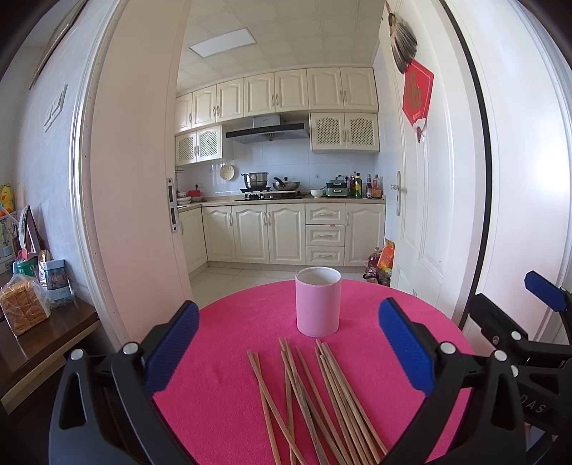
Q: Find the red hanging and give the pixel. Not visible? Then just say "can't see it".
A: x=417, y=93
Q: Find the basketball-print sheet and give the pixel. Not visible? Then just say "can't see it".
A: can't see it
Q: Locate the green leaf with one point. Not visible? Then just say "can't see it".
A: can't see it
